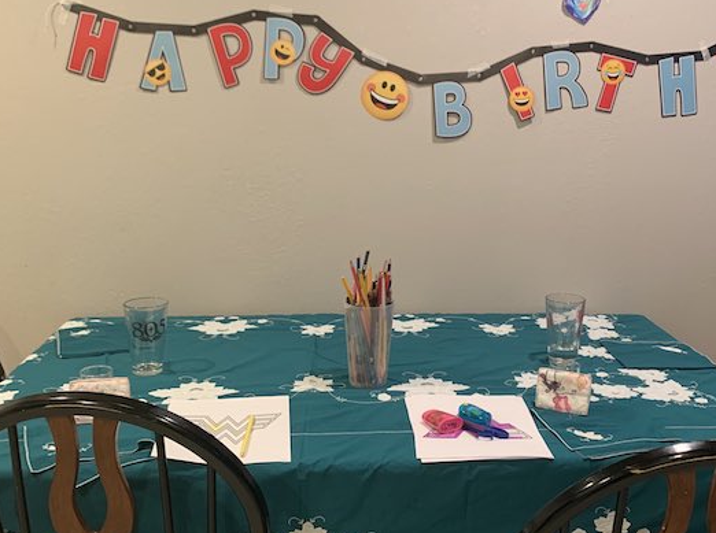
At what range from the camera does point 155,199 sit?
2.03 meters

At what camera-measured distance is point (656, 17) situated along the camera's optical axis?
1.96m

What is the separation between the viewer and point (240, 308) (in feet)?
6.90

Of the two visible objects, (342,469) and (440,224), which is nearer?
(342,469)

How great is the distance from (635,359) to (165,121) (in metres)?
1.32

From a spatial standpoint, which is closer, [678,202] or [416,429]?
[416,429]

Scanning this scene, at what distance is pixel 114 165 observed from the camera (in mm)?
2009

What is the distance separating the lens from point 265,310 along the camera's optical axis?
2.10 metres

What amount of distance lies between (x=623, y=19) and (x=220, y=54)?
41.5 inches

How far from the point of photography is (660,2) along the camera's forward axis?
1.96 metres

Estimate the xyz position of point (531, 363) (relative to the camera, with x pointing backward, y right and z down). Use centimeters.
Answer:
(-166, 39, 22)

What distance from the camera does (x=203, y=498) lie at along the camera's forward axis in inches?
46.5

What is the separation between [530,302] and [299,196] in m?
0.71

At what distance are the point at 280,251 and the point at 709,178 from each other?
3.93 ft

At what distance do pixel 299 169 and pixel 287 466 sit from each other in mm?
1009

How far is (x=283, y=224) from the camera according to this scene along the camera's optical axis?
6.73ft

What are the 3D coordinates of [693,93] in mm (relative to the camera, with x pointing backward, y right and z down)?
(-1997, 899, -463)

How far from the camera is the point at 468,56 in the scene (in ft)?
6.47

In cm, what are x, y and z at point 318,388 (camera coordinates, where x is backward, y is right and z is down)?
(-152, -8, 25)

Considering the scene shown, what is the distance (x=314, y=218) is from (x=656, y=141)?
0.95 meters

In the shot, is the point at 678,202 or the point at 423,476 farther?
the point at 678,202
